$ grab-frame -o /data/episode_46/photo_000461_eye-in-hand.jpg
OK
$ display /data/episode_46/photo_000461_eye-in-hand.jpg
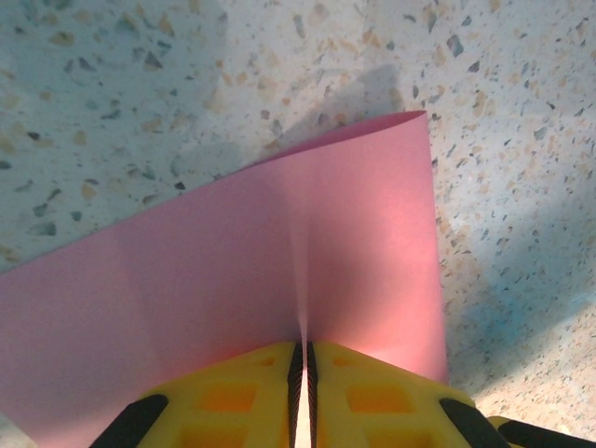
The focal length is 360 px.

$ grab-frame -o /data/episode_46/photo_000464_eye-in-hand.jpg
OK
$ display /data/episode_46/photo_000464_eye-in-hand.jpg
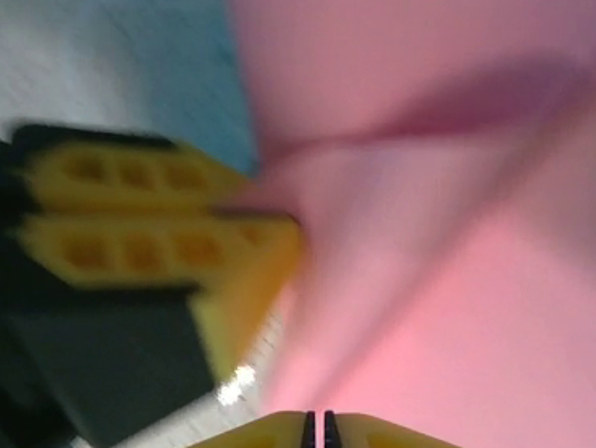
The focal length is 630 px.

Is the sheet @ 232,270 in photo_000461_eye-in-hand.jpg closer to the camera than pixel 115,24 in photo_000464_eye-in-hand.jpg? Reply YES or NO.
YES
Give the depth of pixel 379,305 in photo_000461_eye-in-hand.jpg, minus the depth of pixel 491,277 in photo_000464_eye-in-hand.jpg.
-2.7 cm
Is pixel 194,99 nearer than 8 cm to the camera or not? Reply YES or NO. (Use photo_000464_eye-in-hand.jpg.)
NO
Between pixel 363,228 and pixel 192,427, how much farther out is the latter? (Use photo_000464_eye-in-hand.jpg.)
About 10.3 cm
